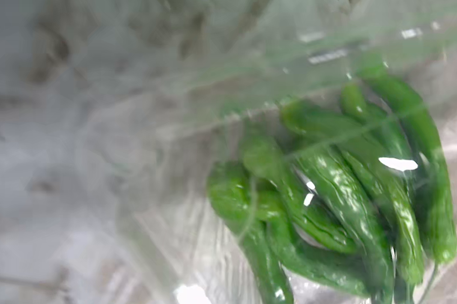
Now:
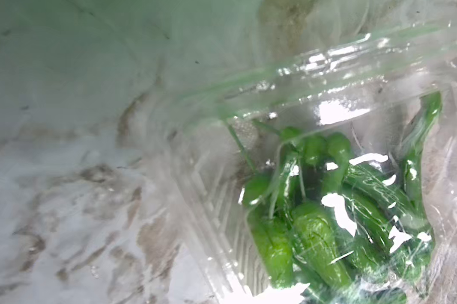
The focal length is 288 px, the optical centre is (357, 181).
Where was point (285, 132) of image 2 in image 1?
moved
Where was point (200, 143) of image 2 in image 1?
out of view
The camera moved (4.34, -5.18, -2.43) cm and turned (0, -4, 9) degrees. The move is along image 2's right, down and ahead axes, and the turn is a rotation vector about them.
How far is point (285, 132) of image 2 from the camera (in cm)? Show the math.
Match in image 1: it moved, so can't triangulate
Depth by eye ≈ 14.8 cm
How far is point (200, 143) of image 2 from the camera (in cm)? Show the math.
Match in image 1: out of view, so can't triangulate
Depth by eye ≈ 13.8 cm
